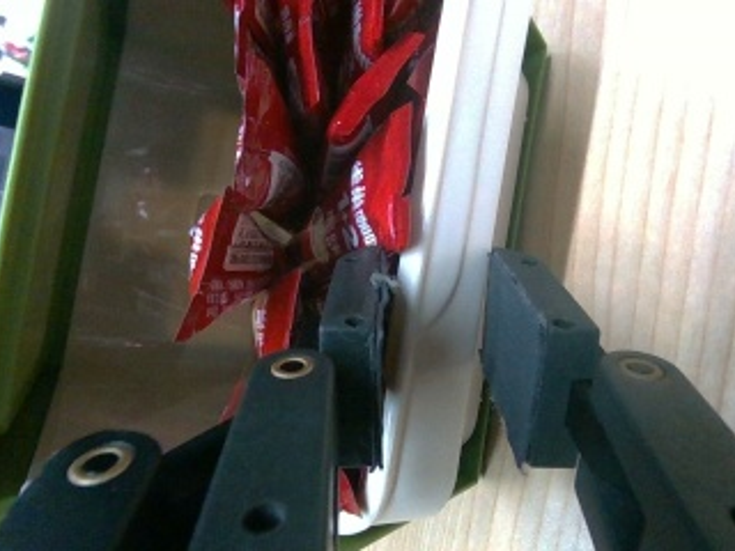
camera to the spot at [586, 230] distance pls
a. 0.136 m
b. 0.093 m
a. 0.136 m
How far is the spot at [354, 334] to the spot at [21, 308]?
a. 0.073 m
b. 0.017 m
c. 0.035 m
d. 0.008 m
a. 0.073 m
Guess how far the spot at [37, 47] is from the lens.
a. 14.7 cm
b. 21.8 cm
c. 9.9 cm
c. 9.9 cm
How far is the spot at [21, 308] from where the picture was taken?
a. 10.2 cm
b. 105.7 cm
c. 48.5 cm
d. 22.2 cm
a. 10.2 cm
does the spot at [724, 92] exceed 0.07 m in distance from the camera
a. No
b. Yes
b. Yes
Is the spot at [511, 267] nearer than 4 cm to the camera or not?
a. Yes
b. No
b. No
